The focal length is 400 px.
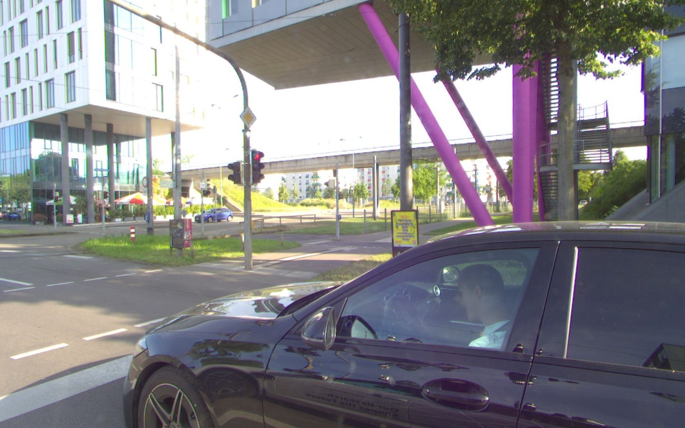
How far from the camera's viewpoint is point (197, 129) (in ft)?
159

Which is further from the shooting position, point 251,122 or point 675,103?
point 675,103

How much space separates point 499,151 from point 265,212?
3550 centimetres

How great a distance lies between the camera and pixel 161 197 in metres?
57.0

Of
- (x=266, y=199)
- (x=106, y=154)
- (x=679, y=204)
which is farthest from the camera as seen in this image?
(x=266, y=199)

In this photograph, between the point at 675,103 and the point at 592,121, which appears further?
the point at 592,121

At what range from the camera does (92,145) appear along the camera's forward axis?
39688mm

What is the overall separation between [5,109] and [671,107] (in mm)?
60197

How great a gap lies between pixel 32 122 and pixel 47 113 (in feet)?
12.6

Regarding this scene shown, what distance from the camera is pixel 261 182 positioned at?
33.3 feet

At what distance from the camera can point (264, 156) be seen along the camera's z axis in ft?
33.2

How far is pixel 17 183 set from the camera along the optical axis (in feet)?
144

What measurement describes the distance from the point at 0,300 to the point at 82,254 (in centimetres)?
715

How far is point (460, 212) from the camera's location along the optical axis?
3738 centimetres

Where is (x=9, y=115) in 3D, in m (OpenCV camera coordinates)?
(-38.13, -10.88, 44.71)

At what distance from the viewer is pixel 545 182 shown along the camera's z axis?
23993 mm

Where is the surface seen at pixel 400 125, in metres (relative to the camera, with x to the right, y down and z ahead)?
(1.46, -2.14, 10.10)

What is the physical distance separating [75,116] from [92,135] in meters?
3.06

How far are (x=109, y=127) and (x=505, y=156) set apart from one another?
140ft

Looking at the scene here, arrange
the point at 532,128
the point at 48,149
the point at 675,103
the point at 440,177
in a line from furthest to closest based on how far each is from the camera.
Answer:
the point at 440,177
the point at 48,149
the point at 532,128
the point at 675,103

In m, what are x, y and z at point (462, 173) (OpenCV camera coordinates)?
(5.69, -1.88, 19.14)

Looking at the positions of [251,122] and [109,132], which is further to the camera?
[109,132]

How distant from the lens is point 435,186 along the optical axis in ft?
207
